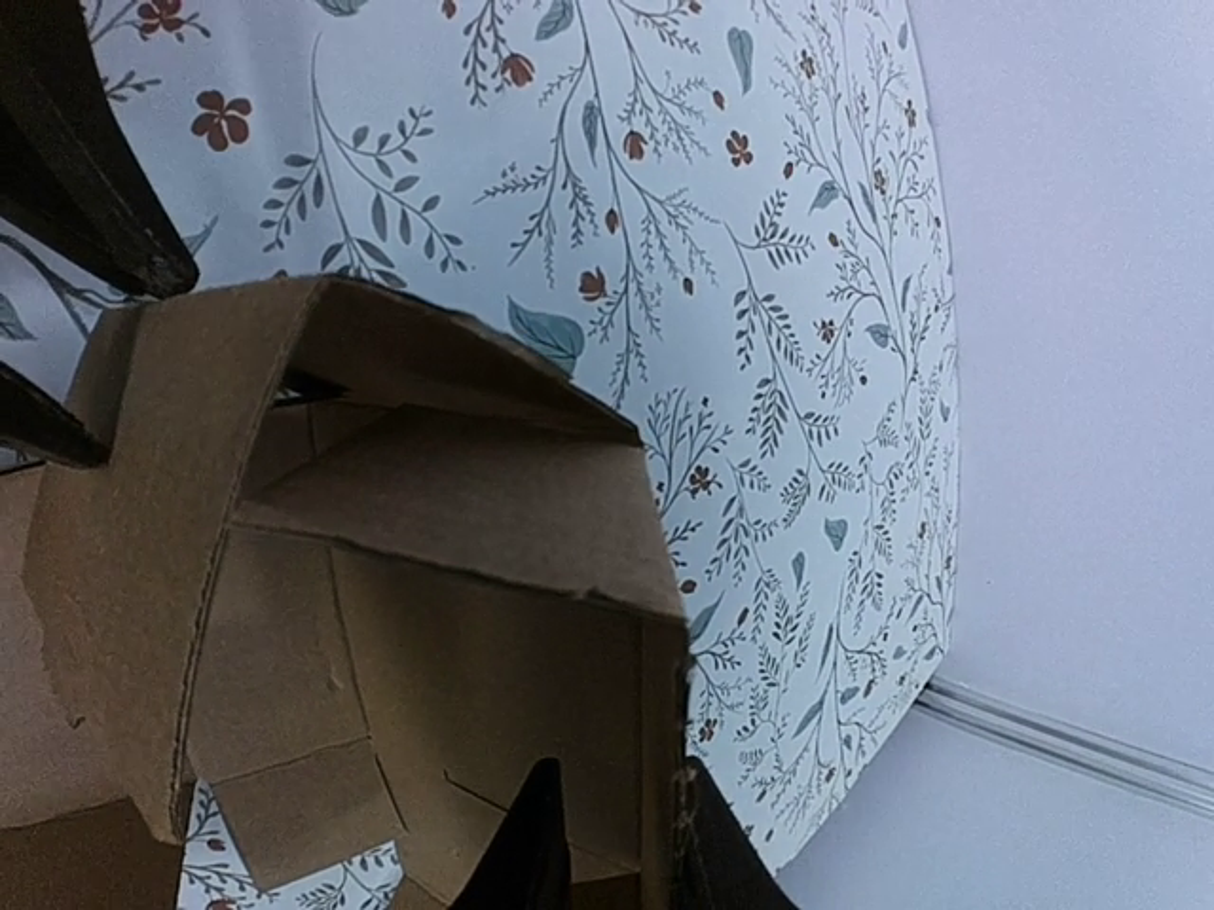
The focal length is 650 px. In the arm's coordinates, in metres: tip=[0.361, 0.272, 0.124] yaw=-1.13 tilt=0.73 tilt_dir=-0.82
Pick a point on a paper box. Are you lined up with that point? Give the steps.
Paper box: pixel (372, 598)
Going straight down, the gripper lands at: (411, 616)
Error right in the picture ≈ -0.007 m
Error up in the picture ≈ 0.003 m
Picture right, in the arm's axes = (cos(yaw), sin(yaw)) = (cos(-1.13), sin(-1.13)) = (0.427, -0.904)
Picture up, in the arm's axes = (-sin(yaw), cos(yaw)) = (0.904, 0.427)
Move = error right · picture right + error up · picture up = -0.007 · (0.427, -0.904) + 0.003 · (0.904, 0.427) = (0.000, 0.008) m
Goal = tip + move = (0.361, 0.272) + (0.000, 0.008) = (0.361, 0.280) m
Distance to move = √(0.000² + 0.008²) = 0.008 m
Lined up (within 0.02 m)? 0.008 < 0.02, so yes
